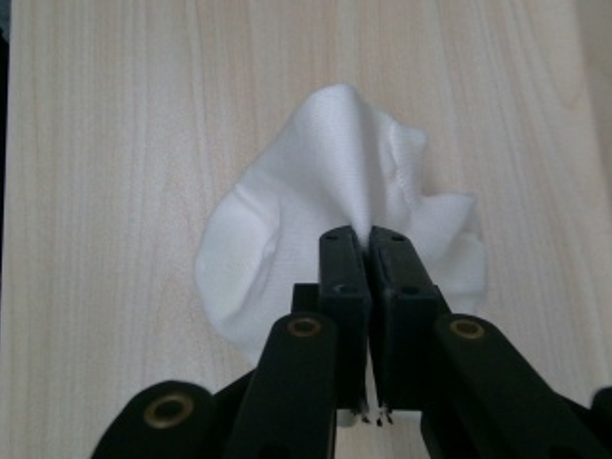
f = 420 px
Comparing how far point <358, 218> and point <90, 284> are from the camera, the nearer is point <358, 218>.
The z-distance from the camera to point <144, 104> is 17.9 centimetres.
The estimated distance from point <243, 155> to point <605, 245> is 14.7 centimetres.
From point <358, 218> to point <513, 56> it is 12.9 centimetres.
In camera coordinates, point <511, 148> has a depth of 16.6 centimetres.
